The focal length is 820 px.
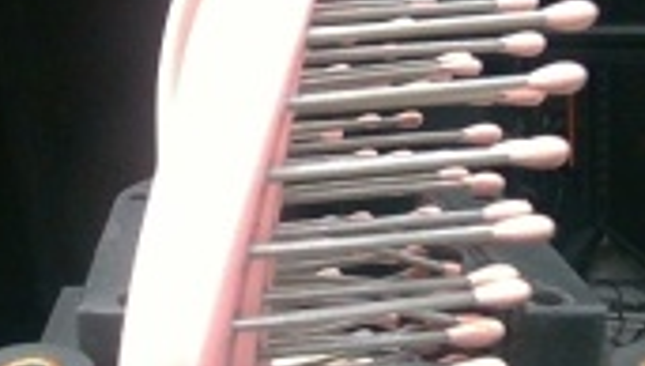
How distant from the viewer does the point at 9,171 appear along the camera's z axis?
1.228 metres

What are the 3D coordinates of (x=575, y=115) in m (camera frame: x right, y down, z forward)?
(0.546, -0.148, 1.865)

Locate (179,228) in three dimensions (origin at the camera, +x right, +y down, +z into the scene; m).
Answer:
(-0.012, 0.004, 0.067)

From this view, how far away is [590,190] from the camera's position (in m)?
1.946

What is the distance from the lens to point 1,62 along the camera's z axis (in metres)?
1.195

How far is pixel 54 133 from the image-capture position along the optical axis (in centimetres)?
127.8

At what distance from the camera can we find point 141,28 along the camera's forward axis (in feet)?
4.505

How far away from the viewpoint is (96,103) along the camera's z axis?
1.326m

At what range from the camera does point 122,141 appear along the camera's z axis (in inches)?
54.09

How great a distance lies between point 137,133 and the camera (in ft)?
4.570

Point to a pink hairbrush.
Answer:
[231,284]
